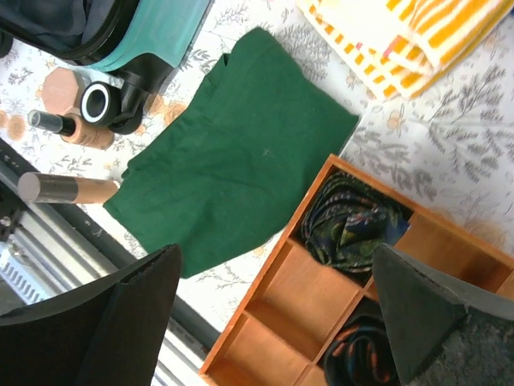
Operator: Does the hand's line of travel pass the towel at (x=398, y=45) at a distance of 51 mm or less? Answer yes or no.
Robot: no
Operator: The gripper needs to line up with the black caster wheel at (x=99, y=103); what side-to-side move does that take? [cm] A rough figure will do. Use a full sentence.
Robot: Centering the tool tip on the black caster wheel at (x=99, y=103) calls for a sideways translation of 21 cm to the left.
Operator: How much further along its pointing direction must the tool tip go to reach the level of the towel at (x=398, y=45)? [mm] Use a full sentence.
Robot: The forward distance from the fingertips along the gripper's axis to the towel at (x=398, y=45) is 233 mm.
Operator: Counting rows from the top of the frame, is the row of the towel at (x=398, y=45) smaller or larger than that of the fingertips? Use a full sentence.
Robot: The row number is smaller for the towel at (x=398, y=45).
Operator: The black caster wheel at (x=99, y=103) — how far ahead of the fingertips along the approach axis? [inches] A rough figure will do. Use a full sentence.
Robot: For the fingertips to be even with the black caster wheel at (x=99, y=103), the arm must advance 11 in.
